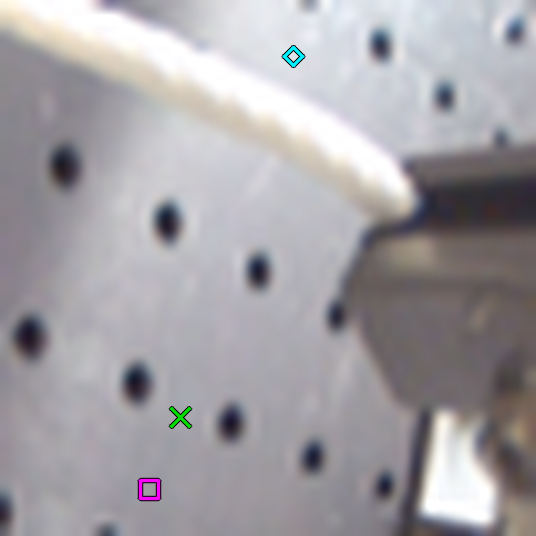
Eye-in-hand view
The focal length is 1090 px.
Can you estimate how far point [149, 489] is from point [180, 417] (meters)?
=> 0.013 m
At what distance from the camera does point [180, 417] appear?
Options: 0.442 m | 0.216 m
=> 0.216 m
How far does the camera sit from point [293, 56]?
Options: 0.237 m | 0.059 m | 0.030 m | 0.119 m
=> 0.237 m
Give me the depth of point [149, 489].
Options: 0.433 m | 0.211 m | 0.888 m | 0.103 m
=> 0.211 m
